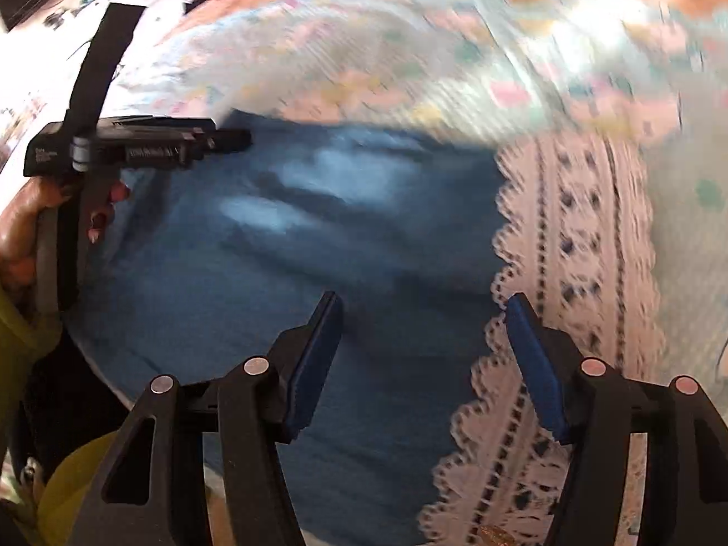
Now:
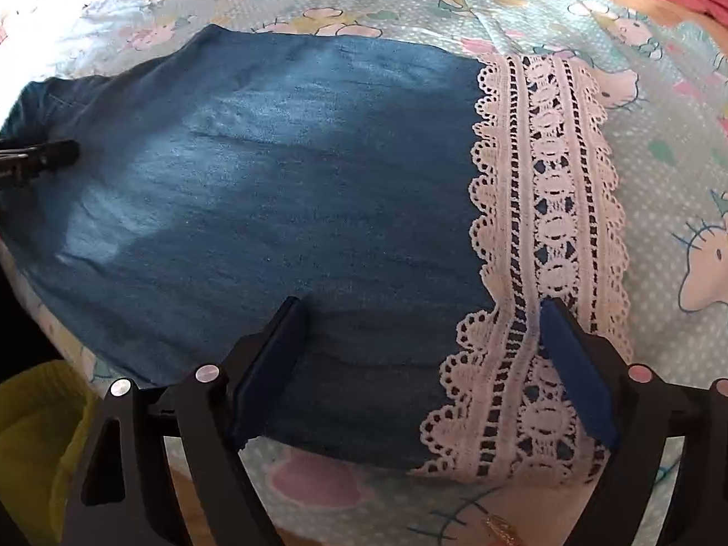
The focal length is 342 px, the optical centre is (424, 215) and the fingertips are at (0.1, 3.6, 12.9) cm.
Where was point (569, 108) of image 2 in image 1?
[604, 172]
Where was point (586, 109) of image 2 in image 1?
[624, 165]
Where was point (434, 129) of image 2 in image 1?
[461, 220]
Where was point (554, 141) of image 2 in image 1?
[585, 210]
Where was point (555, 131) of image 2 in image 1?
[588, 192]
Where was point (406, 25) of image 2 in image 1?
[434, 79]
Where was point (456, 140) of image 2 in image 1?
[487, 226]
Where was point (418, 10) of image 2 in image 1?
[444, 56]
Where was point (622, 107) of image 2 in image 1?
[665, 143]
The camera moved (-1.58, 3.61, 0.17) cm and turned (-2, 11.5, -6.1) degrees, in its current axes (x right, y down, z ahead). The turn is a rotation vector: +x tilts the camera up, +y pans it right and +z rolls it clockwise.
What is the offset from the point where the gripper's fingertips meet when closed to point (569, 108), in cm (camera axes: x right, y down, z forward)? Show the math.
Match in image 1: (604, 172)
Lens distortion: too large to triangulate
Estimated depth ≈ 14.7 cm
Right of the camera ≈ 6.9 cm
Down from the camera ≈ -5.1 cm
From the fingertips = (right, down, depth) - fingertips = (6.9, -5.1, 14.7) - (0.1, 3.6, 12.9) = (6.8, -8.7, 1.8) cm
Would the fingertips close on that exact spot? no
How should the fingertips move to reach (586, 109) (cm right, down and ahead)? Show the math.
Match in image 1: (624, 165)
Lens distortion: too large to triangulate
Estimated depth ≈ 14.7 cm
Right of the camera ≈ 7.9 cm
Down from the camera ≈ -5.2 cm
From the fingertips = (right, down, depth) - fingertips = (7.9, -5.2, 14.7) - (0.1, 3.6, 12.9) = (7.8, -8.8, 1.8) cm
Would the fingertips close on that exact spot? no
